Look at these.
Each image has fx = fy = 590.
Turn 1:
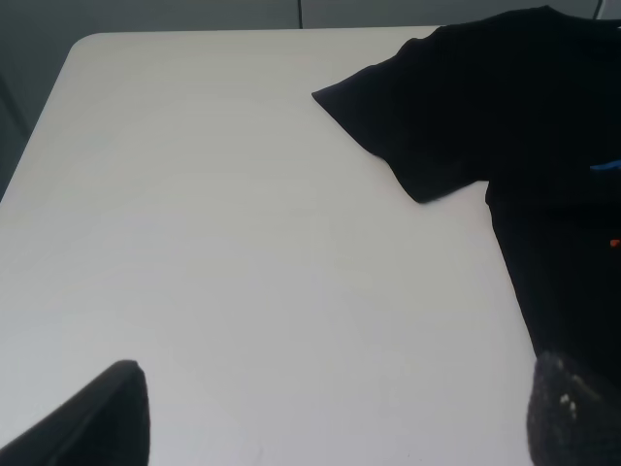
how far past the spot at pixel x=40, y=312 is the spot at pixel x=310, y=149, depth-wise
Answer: Roughly 11 centimeters.
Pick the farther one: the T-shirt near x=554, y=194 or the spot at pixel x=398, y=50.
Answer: It's the spot at pixel x=398, y=50.
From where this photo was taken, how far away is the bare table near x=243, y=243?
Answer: The depth is 42 centimeters.
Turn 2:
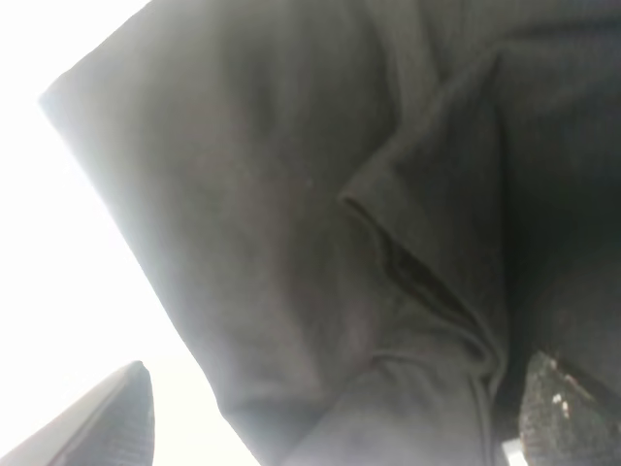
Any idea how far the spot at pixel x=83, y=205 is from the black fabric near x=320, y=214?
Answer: 6 centimeters
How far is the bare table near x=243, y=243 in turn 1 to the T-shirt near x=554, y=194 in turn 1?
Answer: It comes to 23 centimeters.
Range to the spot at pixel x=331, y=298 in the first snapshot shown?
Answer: I'd say 39 centimeters.
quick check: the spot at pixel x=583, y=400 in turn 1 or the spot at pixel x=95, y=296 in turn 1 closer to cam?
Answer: Going with the spot at pixel x=583, y=400 in turn 1.
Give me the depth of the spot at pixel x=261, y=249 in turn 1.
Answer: The depth is 42 centimeters.
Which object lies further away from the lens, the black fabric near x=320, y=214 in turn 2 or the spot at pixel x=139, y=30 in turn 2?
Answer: I think the black fabric near x=320, y=214 in turn 2.
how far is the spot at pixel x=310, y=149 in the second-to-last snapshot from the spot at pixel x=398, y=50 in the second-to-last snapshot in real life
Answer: They're about 17 centimeters apart.
